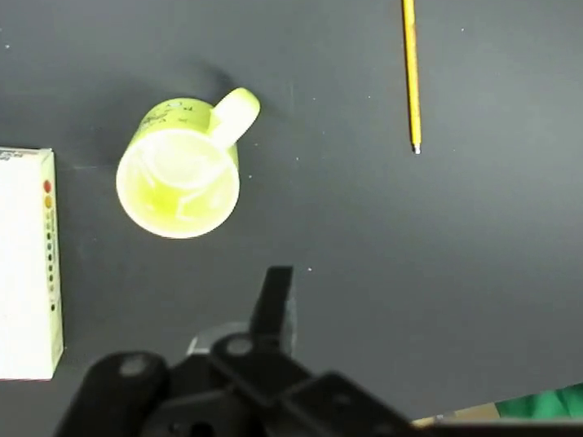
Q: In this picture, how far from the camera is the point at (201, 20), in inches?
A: ~19.3 inches
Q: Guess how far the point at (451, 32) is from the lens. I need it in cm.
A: ~50.8 centimeters
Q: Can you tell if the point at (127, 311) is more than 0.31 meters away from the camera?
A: Yes
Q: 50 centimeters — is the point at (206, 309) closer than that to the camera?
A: No
